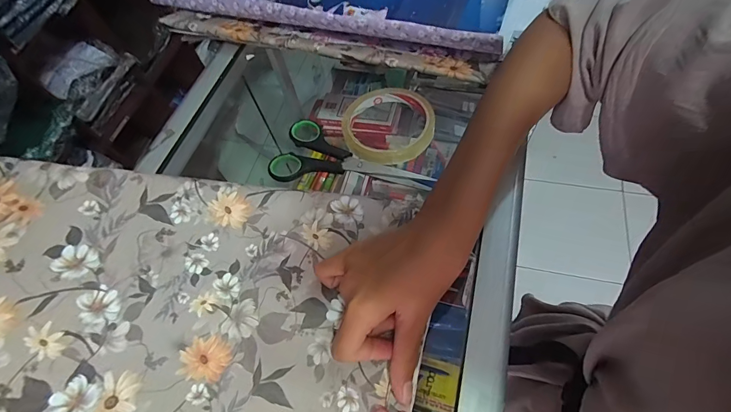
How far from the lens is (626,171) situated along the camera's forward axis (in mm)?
331

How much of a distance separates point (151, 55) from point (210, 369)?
1.21 metres

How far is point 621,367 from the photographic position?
25.9 cm

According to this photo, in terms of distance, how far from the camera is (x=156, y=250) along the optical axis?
274 millimetres

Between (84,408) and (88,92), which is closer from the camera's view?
(84,408)

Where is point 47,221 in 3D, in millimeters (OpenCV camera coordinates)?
(-230, 11, 266)

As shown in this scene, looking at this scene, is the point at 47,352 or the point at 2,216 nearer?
the point at 47,352

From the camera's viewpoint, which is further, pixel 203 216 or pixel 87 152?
pixel 87 152

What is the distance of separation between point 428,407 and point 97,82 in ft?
3.61

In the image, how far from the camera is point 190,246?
28.1cm

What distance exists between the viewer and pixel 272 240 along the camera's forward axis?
0.29m

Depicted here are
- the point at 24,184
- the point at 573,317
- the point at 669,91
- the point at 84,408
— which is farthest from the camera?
the point at 573,317

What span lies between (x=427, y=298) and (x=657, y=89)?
214 millimetres

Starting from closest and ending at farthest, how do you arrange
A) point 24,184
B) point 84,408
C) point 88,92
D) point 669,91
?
point 84,408
point 669,91
point 24,184
point 88,92

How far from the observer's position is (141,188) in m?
0.29

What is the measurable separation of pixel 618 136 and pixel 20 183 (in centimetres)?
47.6

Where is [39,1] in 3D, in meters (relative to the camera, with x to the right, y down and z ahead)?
(-0.729, -0.455, 0.821)

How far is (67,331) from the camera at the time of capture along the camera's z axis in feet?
0.79

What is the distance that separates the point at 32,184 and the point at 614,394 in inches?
17.79

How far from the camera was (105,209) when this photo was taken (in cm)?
27.9

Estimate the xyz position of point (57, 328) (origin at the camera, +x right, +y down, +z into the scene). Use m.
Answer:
(-0.201, 0.080, 0.240)

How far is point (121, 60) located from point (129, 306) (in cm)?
109.5

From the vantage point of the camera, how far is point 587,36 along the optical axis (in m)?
0.29
